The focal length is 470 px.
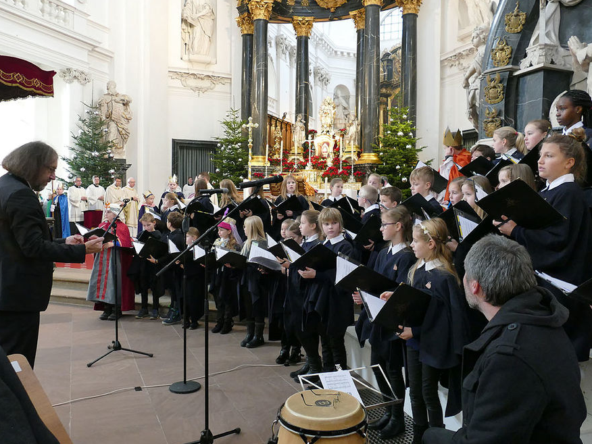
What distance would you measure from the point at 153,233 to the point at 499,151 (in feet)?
15.7

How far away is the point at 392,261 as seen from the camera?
3.51 m

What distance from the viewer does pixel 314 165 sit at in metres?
14.1

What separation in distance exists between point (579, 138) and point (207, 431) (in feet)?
10.7

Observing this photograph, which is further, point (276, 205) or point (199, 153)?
point (199, 153)

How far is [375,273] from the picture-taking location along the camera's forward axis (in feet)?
9.36

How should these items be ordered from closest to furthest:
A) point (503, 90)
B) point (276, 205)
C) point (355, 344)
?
1. point (355, 344)
2. point (503, 90)
3. point (276, 205)

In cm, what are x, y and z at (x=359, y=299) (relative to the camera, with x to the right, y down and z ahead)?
(46, 56, 341)

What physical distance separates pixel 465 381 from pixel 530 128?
2.83 m

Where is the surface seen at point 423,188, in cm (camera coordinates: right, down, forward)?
(121, -32, 447)

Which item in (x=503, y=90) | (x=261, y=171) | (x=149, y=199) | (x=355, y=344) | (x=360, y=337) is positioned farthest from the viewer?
(x=261, y=171)

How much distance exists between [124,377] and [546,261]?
3811 mm

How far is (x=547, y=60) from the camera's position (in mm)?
5401

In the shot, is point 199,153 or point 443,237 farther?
point 199,153

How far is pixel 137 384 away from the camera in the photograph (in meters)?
4.34

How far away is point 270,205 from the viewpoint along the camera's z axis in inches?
286

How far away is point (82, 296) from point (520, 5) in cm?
750

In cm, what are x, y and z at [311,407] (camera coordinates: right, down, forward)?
(7, 88, 223)

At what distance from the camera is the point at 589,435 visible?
2618 millimetres

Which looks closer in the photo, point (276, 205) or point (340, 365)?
point (340, 365)

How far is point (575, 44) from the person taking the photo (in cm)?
494

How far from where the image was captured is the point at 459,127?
14.7 m

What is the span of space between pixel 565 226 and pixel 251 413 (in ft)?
8.62
